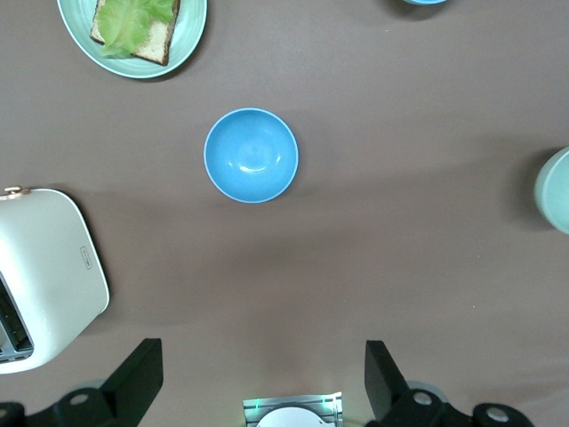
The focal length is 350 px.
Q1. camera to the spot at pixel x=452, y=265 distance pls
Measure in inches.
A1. 23.4 inches

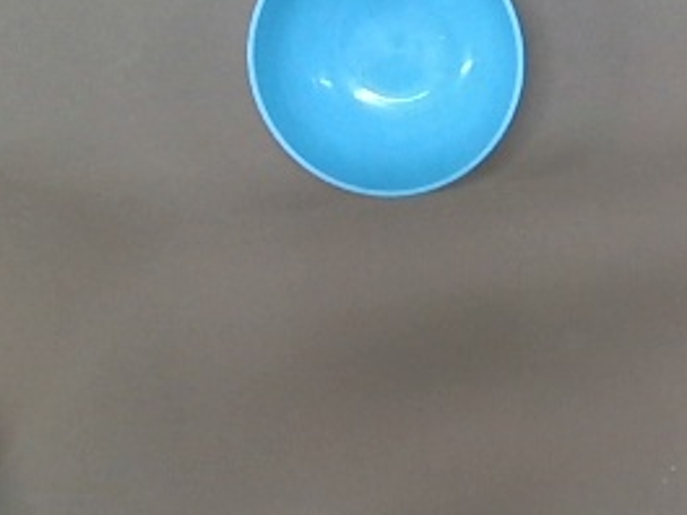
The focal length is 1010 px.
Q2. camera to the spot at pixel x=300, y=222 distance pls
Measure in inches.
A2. 22.7 inches

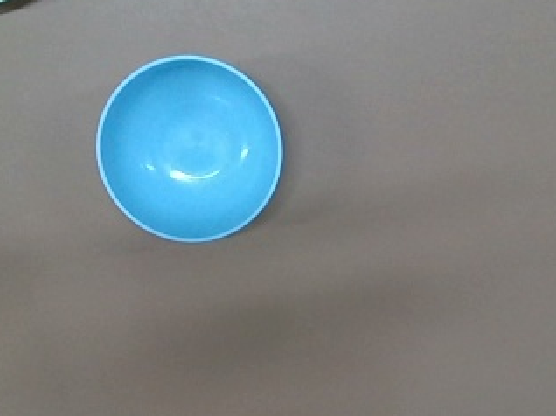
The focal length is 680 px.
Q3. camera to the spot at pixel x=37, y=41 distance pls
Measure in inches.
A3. 20.6 inches

